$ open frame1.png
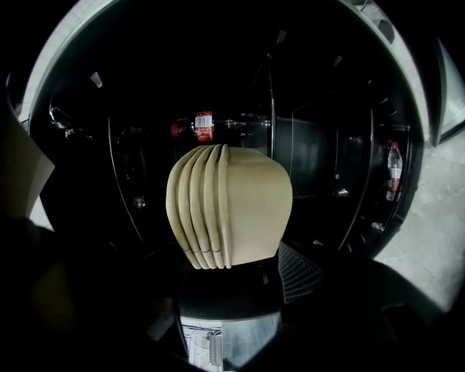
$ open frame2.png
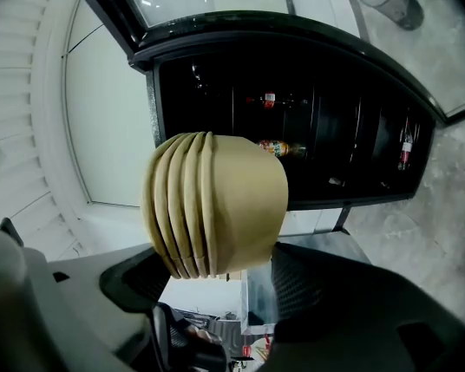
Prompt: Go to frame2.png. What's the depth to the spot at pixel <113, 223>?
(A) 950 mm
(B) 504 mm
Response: A

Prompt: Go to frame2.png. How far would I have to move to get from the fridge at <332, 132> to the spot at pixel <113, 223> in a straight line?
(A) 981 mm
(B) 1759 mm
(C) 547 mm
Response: B

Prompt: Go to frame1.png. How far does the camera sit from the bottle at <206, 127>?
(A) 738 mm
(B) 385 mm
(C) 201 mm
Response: C

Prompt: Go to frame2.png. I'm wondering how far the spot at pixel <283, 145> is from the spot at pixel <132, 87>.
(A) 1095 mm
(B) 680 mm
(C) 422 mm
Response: A

